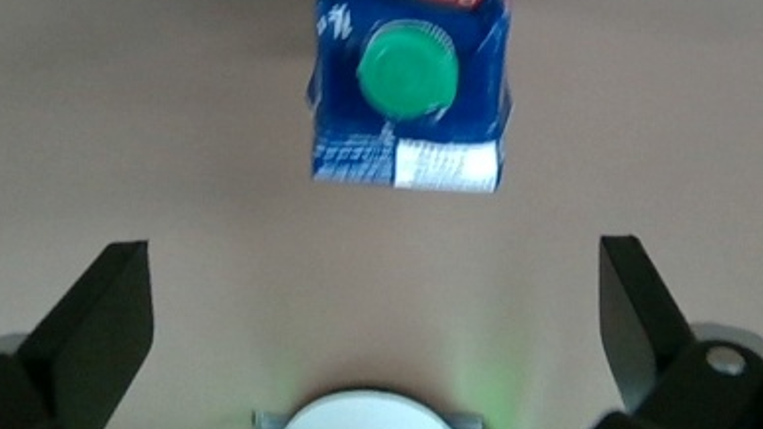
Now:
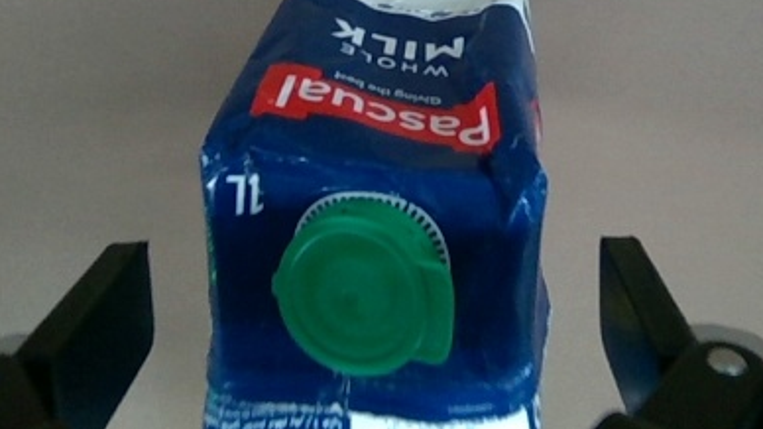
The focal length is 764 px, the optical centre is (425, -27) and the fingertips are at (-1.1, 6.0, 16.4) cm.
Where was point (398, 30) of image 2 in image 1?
out of view
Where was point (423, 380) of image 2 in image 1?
[438, 122]
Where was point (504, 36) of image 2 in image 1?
out of view
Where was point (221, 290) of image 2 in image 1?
[327, 76]
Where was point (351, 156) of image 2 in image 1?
[398, 6]
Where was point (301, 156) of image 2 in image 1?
[371, 5]
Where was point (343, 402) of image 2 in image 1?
[391, 138]
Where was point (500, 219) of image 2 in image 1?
[482, 37]
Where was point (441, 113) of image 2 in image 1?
out of view
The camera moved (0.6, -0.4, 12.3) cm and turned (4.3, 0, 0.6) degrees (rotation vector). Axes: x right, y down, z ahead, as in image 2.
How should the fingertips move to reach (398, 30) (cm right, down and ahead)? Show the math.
Same point in image 1: out of view, so can't triangulate
Depth by eye ≈ 20.8 cm
Right of the camera = (x - centre x) · depth / focal length = (398 - 425) · 20.8 / 764 = -0.7 cm
Down from the camera = (y - centre y) · depth / focal length = (30 - (-27)) · 20.8 / 764 = 1.6 cm
From the fingertips = (right, down, depth) - fingertips = (-0.7, 1.6, 20.8) - (-1.1, 6.0, 16.4) = (0.4, -4.4, 4.4) cm
Would closing now pinch that exact spot? no
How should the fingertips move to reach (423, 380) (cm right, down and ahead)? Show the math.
Same point in image 1: (438, 122)
Lens distortion: small
With the camera's turn undone = (438, 122) rotated by (-4.3, 0, -0.6) degrees = (440, 182)
Parallax in y = 182 - 380 = -198 px
Pixels from centre = 182 - (-27) = 209 px
Depth = (focal length · move down - pixels from centre · move ahead) / parallax = (764 · (-0.4) - 209 · 12.3) / (-198) = (-305.6 - 2570.7) / (-198) = -2876.3 / (-198) = 14.5 cm
Right of the camera = (x - centre x) · depth / focal length = (423 - 425) · 14.5 / 764 = 0.0 cm
Down from the camera = (y - centre y) · depth / focal length = (380 - (-27)) · 14.5 / 764 = 7.7 cm
From the fingertips = (right, down, depth) - fingertips = (0.0, 7.7, 14.5) - (-1.1, 6.0, 16.4) = (1.1, 1.7, -1.9) cm
Would closing now pinch that exact spot? maybe
